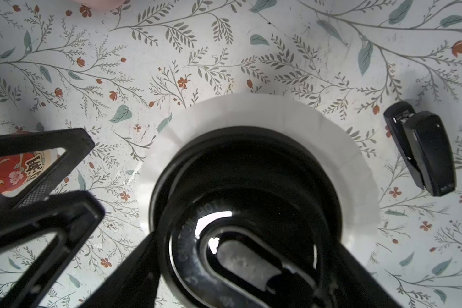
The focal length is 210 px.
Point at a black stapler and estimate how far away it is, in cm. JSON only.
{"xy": [417, 130], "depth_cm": 21.4}
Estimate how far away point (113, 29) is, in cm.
26.6
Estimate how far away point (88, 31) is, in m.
0.27
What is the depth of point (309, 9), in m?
0.24
